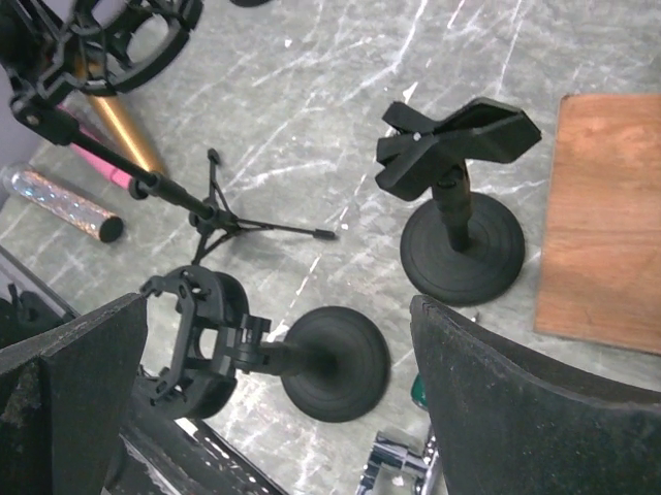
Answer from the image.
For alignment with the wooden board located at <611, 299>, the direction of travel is right.
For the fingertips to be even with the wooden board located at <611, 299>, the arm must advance 11.6 centimeters.
